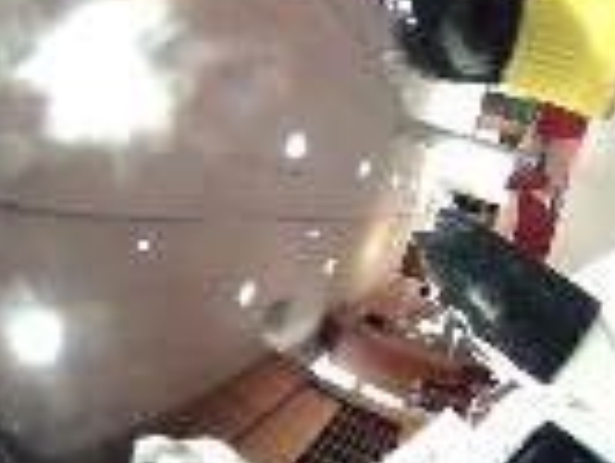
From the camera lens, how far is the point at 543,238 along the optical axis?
4.719ft

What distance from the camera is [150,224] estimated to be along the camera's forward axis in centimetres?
285.4

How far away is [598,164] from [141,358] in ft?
12.244

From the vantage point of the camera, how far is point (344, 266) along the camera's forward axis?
20.252ft

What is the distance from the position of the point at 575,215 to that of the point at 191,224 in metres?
3.045

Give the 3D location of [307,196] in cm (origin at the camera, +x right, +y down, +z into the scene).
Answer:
(-0.6, -41.8, 449.1)

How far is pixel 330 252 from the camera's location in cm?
560.6

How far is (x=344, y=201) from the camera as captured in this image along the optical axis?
5320 mm

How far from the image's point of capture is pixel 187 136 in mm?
2761

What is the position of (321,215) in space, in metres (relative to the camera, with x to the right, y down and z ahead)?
(0.181, -0.211, 4.925)

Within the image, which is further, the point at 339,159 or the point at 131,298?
the point at 339,159

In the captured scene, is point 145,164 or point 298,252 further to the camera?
point 298,252

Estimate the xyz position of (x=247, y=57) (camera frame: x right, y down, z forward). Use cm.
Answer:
(-57.8, -141.6, 283.3)

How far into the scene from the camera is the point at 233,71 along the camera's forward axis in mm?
2800

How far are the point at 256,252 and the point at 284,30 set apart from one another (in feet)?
7.718

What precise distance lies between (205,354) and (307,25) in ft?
11.965

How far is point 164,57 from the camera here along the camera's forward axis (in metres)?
2.273

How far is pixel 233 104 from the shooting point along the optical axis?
2968 mm

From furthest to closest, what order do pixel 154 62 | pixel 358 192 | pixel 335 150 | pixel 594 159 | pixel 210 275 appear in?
pixel 358 192 > pixel 335 150 > pixel 210 275 > pixel 154 62 > pixel 594 159

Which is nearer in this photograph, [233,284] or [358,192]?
[233,284]

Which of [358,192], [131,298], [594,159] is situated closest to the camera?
[594,159]

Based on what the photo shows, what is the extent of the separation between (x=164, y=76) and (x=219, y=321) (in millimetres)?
2647

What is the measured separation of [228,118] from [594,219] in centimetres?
293.9
